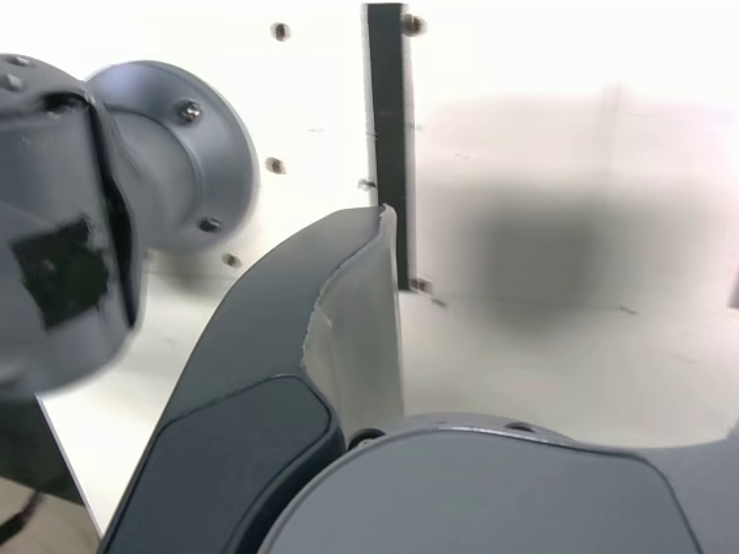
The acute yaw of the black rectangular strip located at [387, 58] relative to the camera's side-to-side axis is 86°.
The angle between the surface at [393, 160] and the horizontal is 1°.
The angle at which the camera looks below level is 58°.
